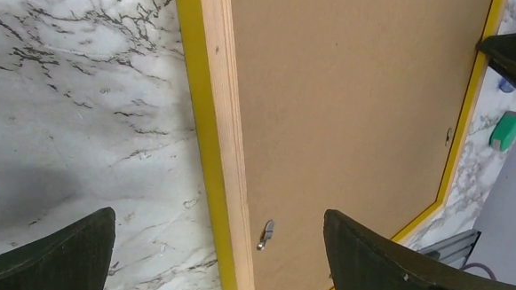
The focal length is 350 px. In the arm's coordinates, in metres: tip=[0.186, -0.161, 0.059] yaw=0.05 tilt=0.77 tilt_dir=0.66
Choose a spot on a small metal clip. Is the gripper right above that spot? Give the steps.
Small metal clip: pixel (270, 226)
Going straight down, the gripper lands at: (163, 175)
Offset right in the picture: about 0.070 m
Offset up in the picture: about -0.058 m
Picture right, in the arm's axes = (cos(yaw), sin(yaw)) = (cos(0.05), sin(0.05)) = (0.999, 0.050)
Picture up, in the arm's axes = (-sin(yaw), cos(yaw)) = (-0.050, 0.999)
Move = offset right * picture right + offset up * picture up = 0.070 * (0.999, 0.050) + (-0.058) * (-0.050, 0.999) = (0.073, -0.054) m
New position = tip + move = (0.186, -0.161) + (0.073, -0.054) = (0.259, -0.215) m
Distance to move = sqrt(0.073^2 + (-0.054)^2) = 0.091 m
Lined up (within 0.02 m)? 0.091 >= 0.02, so no
